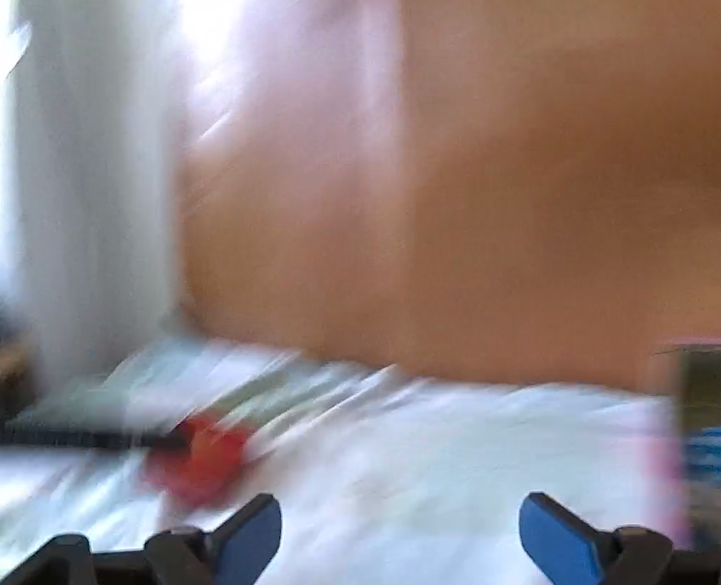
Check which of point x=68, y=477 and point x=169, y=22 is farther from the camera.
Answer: point x=169, y=22
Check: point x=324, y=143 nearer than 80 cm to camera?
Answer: yes
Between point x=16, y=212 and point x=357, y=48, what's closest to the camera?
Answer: point x=357, y=48
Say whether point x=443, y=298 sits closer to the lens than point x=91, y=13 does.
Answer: yes
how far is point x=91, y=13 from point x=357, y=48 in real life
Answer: 55.5 cm
